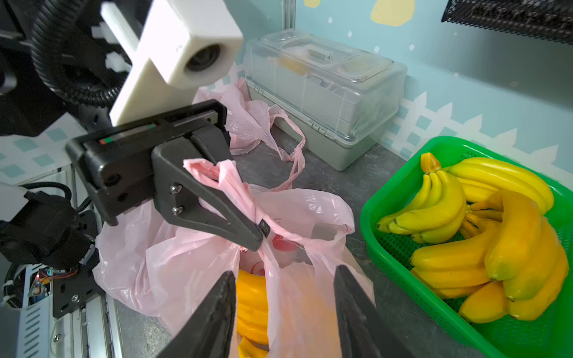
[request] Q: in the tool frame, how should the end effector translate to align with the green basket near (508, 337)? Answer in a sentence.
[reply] Correction is 31 cm to the right and 23 cm down.
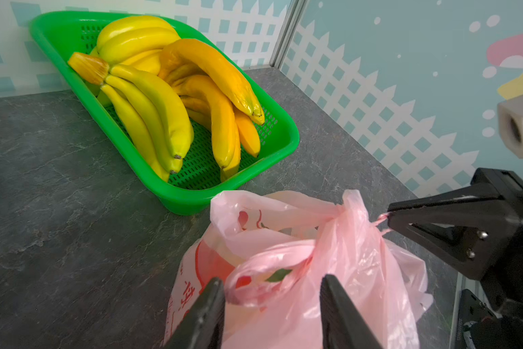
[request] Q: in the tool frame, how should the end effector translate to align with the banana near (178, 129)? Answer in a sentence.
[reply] Correction is 12 cm to the left and 0 cm up.
